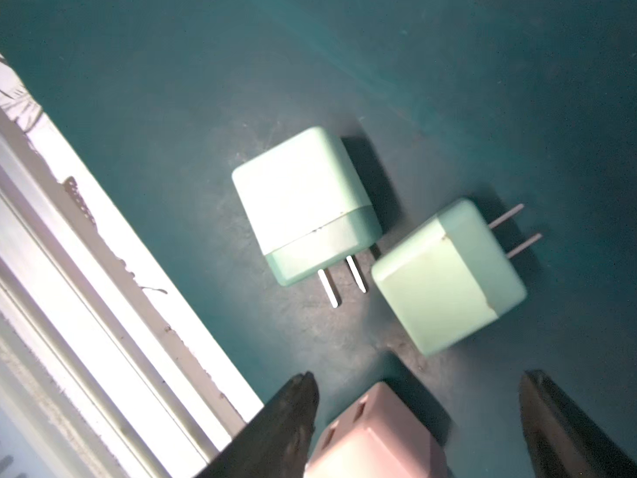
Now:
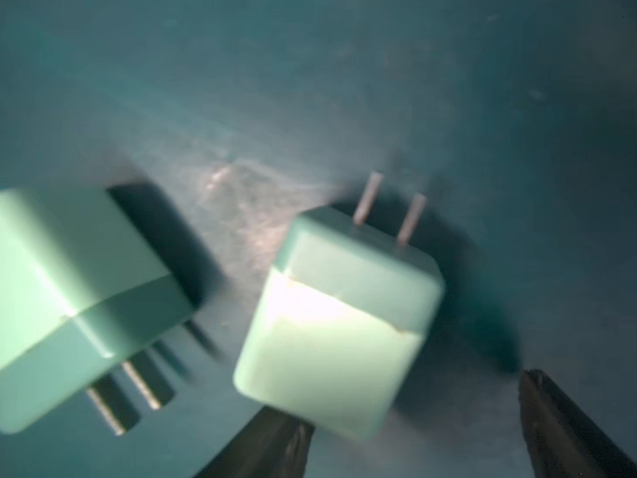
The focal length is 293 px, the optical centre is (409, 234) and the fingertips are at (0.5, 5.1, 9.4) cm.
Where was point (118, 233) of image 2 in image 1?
[355, 169]
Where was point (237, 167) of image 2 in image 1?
[427, 141]
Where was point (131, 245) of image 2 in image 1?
[360, 178]
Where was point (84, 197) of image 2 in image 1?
[338, 141]
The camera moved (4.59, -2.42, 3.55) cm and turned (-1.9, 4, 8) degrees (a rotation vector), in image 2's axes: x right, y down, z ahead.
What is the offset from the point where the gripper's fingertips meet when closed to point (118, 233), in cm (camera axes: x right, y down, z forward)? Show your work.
Match in image 1: (355, 169)
Lens distortion: small
Corrected for the turn = (355, 169) rotated by (1.9, -4, -8) degrees = (324, 167)
Disparity in x = 324 − 118 = 206 px
Pixels from centre = 324 − 409 = -85 px
Depth = (focal length × move right − pixels from centre × move ahead) / disparity = (293 × 4.59 − (-85) × 3.55) / 206 = (1344.87 − (-301.75)) / 206 = 1646.62 / 206 = 8.0 cm
Right of the camera = (x − centre x) × depth / focal length = (118 − 409) × 8.0 / 293 = -7.9 cm
Down from the camera = (y − centre y) × depth / focal length = (233 − 234) × 8.0 / 293 = 0.0 cm
Offset = (right, down, depth) − fingertips = (-7.9, 0.0, 8.0) − (0.5, 5.1, 9.4) = (-8.4, -5.1, -1.4) cm
Would closing now pinch that exact spot? no
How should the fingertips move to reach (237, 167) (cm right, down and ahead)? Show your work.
Match in image 1: (427, 141)
Lens distortion: small
Corrected for the turn = (427, 141) rotated by (1.9, -4, -8) degrees = (393, 130)
Disparity in x = 393 − 237 = 156 px
Pixels from centre = 393 − 409 = -16 px
Depth = (focal length × move right − pixels from centre × move ahead) / disparity = (293 × 4.59 − (-16) × 3.55) / 156 = (1344.87 − (-56.8)) / 156 = 1401.67 / 156 = 9.0 cm
Right of the camera ≈ -5.3 cm
Down from the camera ≈ -1.9 cm
Offset = (right, down, depth) − fingertips = (-5.3, -1.9, 9.0) − (0.5, 5.1, 9.4) = (-5.8, -7.0, -0.4) cm
Would closing now pinch that exact spot? no
